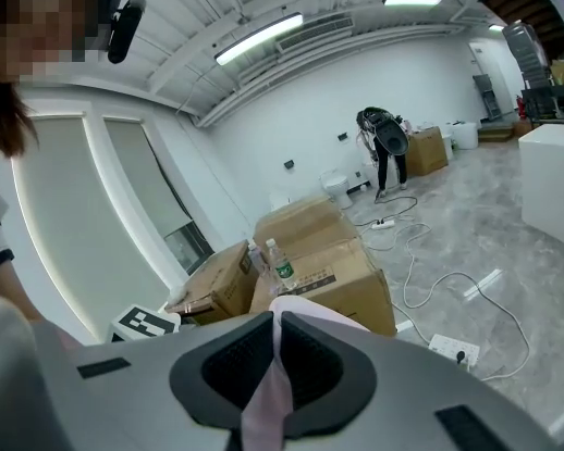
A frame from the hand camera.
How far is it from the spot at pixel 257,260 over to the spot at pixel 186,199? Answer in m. about 1.77 m
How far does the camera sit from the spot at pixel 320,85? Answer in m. about 2.48 m
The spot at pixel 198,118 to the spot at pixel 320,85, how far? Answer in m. about 2.34 m
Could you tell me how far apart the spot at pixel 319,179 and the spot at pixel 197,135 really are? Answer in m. about 2.35 m
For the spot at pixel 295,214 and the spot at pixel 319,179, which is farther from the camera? the spot at pixel 319,179
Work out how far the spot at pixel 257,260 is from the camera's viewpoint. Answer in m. about 0.66 m
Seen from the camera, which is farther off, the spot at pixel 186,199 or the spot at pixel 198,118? the spot at pixel 198,118
